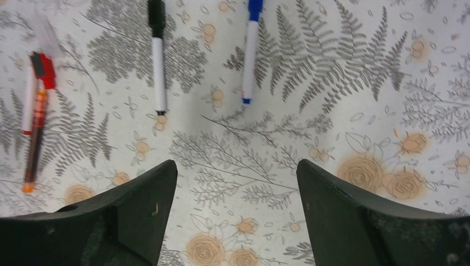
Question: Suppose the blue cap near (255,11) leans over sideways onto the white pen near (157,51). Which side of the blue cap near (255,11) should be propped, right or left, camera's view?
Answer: left

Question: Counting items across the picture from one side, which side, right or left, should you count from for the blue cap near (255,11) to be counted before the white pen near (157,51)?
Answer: right

